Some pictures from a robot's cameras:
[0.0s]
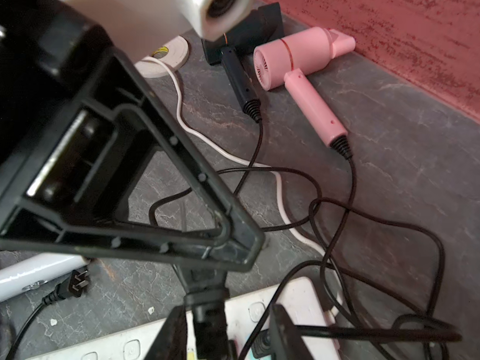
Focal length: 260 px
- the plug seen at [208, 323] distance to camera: 0.088 m.
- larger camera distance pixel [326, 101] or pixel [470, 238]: Pixel [326, 101].
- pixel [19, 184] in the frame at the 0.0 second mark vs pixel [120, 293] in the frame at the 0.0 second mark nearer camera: Pixel [19, 184] in the frame at the 0.0 second mark.
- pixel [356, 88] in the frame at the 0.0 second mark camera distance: 0.437 m.
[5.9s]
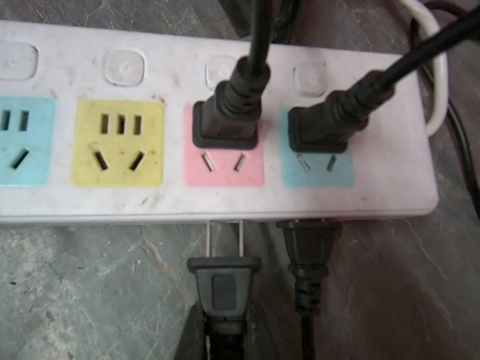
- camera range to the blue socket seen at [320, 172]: 0.113 m.
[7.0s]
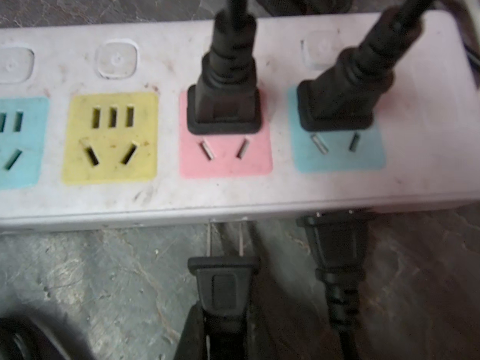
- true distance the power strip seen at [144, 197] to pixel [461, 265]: 0.138 m.
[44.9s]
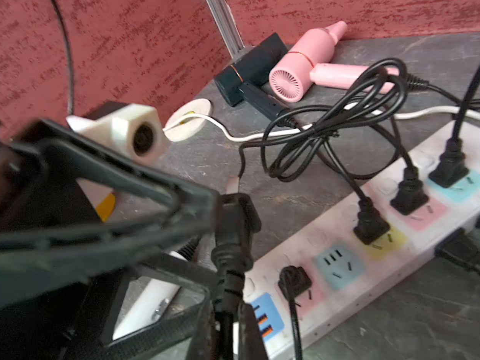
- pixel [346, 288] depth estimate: 0.222 m.
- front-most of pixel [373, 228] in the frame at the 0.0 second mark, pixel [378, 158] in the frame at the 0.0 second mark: Pixel [373, 228] in the frame at the 0.0 second mark.
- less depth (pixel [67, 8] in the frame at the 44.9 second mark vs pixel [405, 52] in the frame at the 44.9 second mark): Pixel [405, 52] in the frame at the 44.9 second mark.
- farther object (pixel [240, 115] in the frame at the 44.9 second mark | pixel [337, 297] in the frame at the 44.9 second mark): Pixel [240, 115] in the frame at the 44.9 second mark.
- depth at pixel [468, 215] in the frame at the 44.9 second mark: 0.220 m.
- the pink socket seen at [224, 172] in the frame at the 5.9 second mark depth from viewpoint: 0.104 m.
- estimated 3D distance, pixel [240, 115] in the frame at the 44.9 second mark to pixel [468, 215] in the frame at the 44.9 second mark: 0.374 m.
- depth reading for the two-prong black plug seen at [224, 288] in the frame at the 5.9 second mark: 0.089 m.
